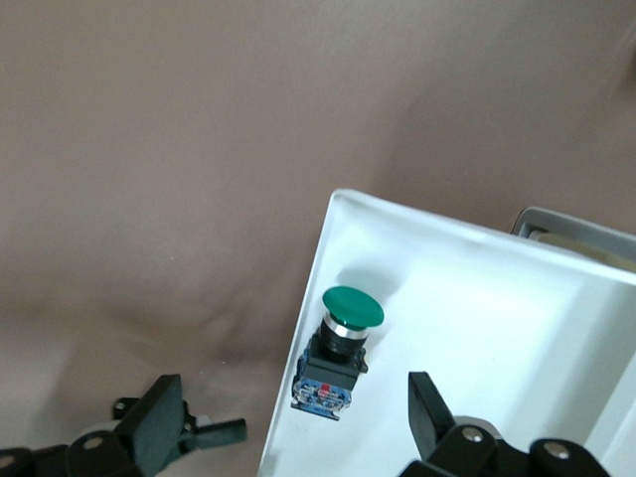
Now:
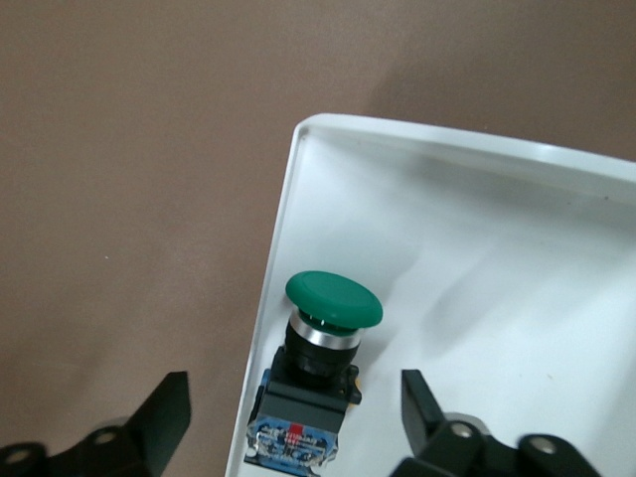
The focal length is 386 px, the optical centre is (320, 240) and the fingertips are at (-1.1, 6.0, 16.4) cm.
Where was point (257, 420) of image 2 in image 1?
[301, 381]
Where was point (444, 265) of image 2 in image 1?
[428, 284]
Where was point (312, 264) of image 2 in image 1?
[339, 280]
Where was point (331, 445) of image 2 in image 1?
[347, 398]
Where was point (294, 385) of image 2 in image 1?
[325, 359]
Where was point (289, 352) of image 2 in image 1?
[323, 339]
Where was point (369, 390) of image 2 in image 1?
[372, 363]
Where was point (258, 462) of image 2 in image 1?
[299, 407]
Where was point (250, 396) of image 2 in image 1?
[293, 363]
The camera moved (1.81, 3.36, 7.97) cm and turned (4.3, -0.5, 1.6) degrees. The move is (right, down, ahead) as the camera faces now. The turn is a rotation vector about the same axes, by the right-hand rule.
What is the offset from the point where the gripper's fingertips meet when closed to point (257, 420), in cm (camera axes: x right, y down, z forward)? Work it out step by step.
In image 1: (301, 381)
Lens distortion: small
Corrected for the turn = (301, 381) rotated by (-4.3, 0.5, -1.6) degrees = (308, 415)
Shift in x = 308 − 257 = 51 px
Pixels from centre = 308 − 320 = -12 px
Depth = (focal length × move right − pixels from centre × move ahead) ÷ shift = (386 × 1.81 − (-12) × 7.97) ÷ 51 = (698.66 − (-95.64)) ÷ 51 = 794.3 ÷ 51 = 15.6 cm
Right of the camera = (x − centre x) × depth ÷ focal length = (257 − 320) × 15.6 ÷ 386 = -2.5 cm
Down from the camera = (y − centre y) × depth ÷ focal length = (420 − 240) × 15.6 ÷ 386 = 7.3 cm
From the fingertips = (right, down, depth) − fingertips = (-2.5, 7.3, 15.6) − (-1.1, 6.0, 16.4) = (-1.4, 1.3, -0.8) cm
Is that point where the fingertips would close? maybe
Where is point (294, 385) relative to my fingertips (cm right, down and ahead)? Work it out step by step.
In image 1: (325, 359)
Lens distortion: small
Corrected for the turn = (325, 359) rotated by (-4.3, 0.5, -1.6) degrees = (332, 391)
Shift in x = 332 − 294 = 38 px
Pixels from centre = 332 − 320 = 12 px
Depth = (focal length × move right − pixels from centre × move ahead) ÷ shift = (386 × 1.81 − 12 × 7.97) ÷ 38 = (698.66 − 95.64) ÷ 38 = 603.02 ÷ 38 = 15.9 cm
Right of the camera = (x − centre x) × depth ÷ focal length = (294 − 320) × 15.9 ÷ 386 = -1.1 cm
Down from the camera = (y − centre y) × depth ÷ focal length = (385 − 240) × 15.9 ÷ 386 = 6.0 cm
From the fingertips = (right, down, depth) − fingertips = (-1.1, 6.0, 15.9) − (-1.1, 6.0, 16.4) = (0.0, 0.0, -0.5) cm
Is that point where the fingertips would close? yes
